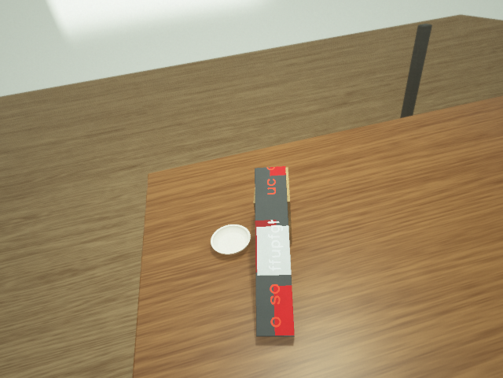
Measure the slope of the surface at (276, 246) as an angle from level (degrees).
31 deg
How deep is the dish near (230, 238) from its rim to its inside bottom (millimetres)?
8 millimeters
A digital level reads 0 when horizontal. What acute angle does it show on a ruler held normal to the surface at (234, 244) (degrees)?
90 deg
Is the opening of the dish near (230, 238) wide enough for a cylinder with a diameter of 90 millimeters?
no
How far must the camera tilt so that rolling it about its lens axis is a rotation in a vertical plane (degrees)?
36 deg
